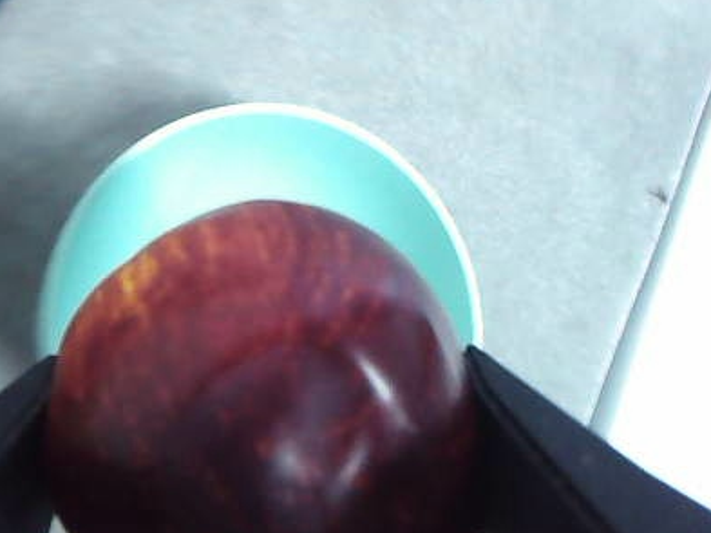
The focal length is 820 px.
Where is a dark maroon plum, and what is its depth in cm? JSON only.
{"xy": [263, 447], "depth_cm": 9.3}
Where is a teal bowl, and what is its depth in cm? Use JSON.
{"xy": [230, 154], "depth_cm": 25.1}
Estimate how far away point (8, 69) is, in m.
0.28
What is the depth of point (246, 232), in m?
0.11
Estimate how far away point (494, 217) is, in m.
0.31
